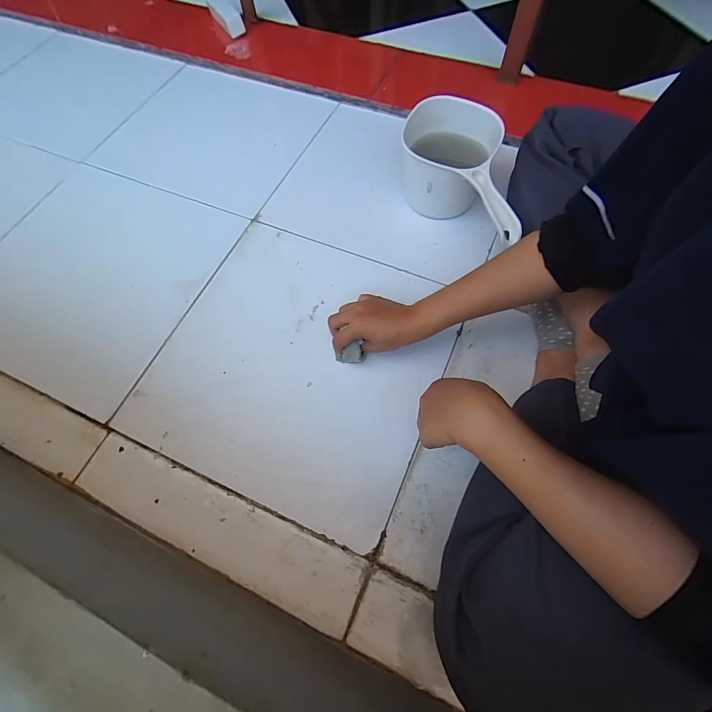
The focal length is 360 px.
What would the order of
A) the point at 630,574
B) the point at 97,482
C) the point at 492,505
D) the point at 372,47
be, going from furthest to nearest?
1. the point at 372,47
2. the point at 97,482
3. the point at 492,505
4. the point at 630,574

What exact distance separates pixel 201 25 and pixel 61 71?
384mm

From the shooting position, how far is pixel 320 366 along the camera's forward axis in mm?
522

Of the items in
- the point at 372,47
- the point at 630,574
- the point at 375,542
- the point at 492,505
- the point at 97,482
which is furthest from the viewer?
the point at 372,47

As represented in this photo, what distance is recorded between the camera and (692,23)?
108.5cm

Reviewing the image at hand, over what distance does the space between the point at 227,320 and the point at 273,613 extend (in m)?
0.390

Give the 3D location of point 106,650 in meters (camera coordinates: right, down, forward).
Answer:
(-0.158, 0.187, 0.229)

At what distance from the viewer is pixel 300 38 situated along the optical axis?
2.919ft

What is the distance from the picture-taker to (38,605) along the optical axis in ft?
0.792

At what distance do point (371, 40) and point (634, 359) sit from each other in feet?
2.947

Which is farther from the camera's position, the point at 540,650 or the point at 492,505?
the point at 492,505

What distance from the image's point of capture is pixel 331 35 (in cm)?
84.6

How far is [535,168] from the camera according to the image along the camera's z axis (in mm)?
489

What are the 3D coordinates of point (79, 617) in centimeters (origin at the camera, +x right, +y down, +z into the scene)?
(-18.2, 17.2, 23.7)

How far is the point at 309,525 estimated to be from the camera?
0.442m

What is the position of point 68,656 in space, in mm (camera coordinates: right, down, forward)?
(-183, 191, 230)

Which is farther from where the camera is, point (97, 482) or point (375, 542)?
point (97, 482)

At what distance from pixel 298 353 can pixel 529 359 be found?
12.94 inches

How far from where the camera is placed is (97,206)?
2.106 ft

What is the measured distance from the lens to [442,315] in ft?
1.463

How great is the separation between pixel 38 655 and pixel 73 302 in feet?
1.630

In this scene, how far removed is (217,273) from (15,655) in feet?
1.586

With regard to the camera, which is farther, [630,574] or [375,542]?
[375,542]
